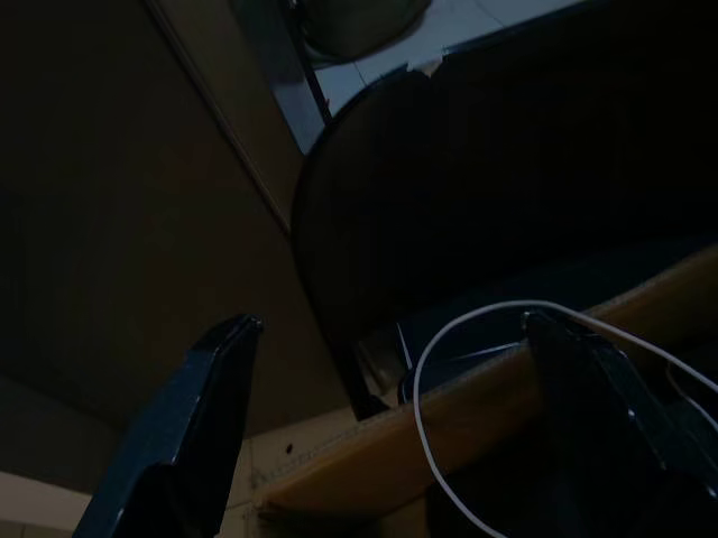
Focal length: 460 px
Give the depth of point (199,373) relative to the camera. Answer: 7.9 centimeters.
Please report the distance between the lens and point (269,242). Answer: 55.4 centimeters.
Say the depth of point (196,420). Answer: 7.0 centimeters.
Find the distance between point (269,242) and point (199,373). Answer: 48.5 centimeters.
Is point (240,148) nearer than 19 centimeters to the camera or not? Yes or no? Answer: No.
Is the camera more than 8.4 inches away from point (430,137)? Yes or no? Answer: Yes.
